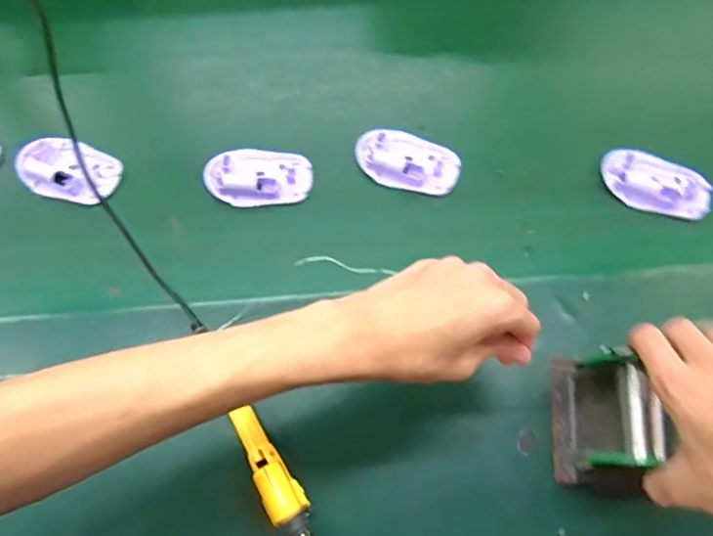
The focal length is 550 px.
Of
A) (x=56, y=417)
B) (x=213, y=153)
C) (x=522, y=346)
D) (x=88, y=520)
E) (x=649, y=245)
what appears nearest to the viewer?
(x=56, y=417)

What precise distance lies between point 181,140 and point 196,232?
0.361 ft

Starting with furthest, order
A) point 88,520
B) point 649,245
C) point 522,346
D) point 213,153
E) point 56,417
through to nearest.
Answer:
point 213,153
point 649,245
point 88,520
point 522,346
point 56,417

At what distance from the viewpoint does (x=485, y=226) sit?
0.506 meters

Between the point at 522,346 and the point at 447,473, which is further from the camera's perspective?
the point at 447,473

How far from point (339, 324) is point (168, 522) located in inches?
8.88

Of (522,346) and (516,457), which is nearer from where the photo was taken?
(522,346)

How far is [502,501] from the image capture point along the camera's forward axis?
415 mm

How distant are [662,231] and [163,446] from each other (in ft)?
1.510

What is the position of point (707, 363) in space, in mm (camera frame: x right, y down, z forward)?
(198, 54, 309)

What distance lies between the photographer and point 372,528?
405 millimetres

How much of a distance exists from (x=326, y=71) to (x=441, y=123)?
0.444 feet

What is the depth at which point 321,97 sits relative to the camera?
56.9 cm

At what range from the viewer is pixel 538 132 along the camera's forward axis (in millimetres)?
539

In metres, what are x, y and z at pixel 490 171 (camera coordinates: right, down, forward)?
(0.128, -0.092, 0.523)

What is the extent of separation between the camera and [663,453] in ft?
1.153

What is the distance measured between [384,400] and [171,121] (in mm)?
351

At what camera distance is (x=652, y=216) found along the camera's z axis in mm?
502

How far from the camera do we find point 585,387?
1.433 feet

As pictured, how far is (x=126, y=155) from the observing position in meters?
0.541

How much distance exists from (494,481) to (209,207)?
1.117 feet

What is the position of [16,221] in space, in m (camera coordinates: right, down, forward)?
(-0.323, -0.044, 0.522)

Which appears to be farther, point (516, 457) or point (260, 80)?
point (260, 80)
